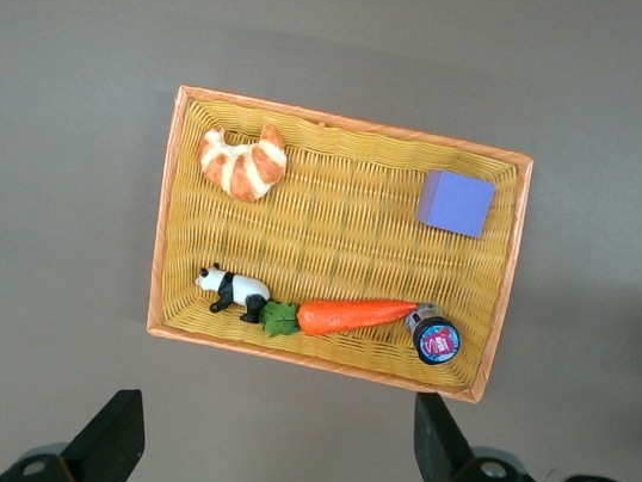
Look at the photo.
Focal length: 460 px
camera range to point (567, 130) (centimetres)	55.8
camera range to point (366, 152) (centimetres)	54.4
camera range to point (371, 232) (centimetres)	57.1
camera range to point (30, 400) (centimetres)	60.1
